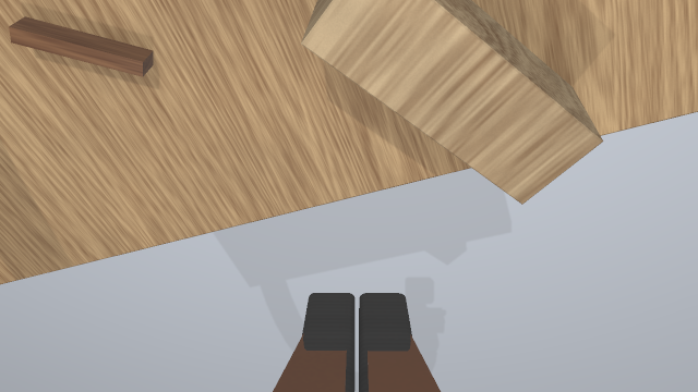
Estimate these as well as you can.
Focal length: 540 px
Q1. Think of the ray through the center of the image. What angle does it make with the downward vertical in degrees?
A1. 38°

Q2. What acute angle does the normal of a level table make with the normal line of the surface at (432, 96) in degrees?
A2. 0°

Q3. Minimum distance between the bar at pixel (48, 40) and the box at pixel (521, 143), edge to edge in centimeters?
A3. 9.5 centimeters

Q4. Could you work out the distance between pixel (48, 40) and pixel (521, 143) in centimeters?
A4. 24.3 centimeters

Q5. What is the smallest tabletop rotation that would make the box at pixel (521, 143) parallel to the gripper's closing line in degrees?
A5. 37°

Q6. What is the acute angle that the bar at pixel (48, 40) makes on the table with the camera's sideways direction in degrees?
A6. 14°

